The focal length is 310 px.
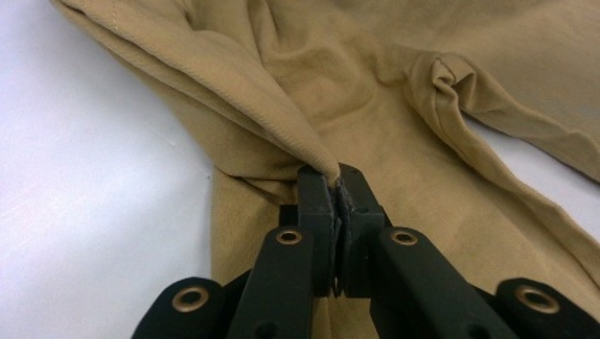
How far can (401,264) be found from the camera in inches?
2.42

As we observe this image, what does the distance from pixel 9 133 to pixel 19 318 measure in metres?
0.08

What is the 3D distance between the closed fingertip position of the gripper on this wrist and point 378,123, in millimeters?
51

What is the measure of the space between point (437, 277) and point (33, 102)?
173 millimetres

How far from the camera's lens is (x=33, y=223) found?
0.11 meters

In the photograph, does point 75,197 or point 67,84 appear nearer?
point 75,197

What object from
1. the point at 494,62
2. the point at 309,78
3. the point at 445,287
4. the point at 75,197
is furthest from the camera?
the point at 494,62

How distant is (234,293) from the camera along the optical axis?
61mm

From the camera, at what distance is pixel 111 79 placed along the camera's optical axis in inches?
5.70

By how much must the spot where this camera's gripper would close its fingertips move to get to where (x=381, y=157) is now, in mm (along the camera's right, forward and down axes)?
(26, 20, -13)

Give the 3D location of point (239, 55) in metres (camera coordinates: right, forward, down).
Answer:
(-0.020, 0.104, -0.039)

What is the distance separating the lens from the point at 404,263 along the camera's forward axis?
0.202ft

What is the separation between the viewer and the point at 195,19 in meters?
0.13

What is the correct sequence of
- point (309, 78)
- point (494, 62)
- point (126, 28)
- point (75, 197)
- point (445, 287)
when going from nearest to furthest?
point (445, 287), point (126, 28), point (75, 197), point (309, 78), point (494, 62)

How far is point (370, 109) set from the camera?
148mm

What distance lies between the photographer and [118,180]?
120 millimetres

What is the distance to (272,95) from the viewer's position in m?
0.10

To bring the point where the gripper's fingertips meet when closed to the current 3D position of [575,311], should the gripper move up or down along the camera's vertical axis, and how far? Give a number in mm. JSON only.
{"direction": "down", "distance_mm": 18}

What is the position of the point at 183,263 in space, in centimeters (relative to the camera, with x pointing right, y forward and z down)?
(-4.0, 10.6, 3.2)

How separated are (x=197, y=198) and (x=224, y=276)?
0.04 metres

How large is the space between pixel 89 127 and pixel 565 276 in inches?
7.95

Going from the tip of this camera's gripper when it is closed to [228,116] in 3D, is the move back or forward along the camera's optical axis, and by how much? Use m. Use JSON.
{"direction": "back", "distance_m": 0.019}

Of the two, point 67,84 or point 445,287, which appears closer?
point 445,287

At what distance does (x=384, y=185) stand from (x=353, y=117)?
3.6 centimetres

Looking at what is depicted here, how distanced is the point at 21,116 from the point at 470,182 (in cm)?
20.0

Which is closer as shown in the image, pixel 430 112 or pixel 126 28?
pixel 126 28

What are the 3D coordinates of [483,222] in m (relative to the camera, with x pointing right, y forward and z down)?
(0.075, 0.125, 0.022)
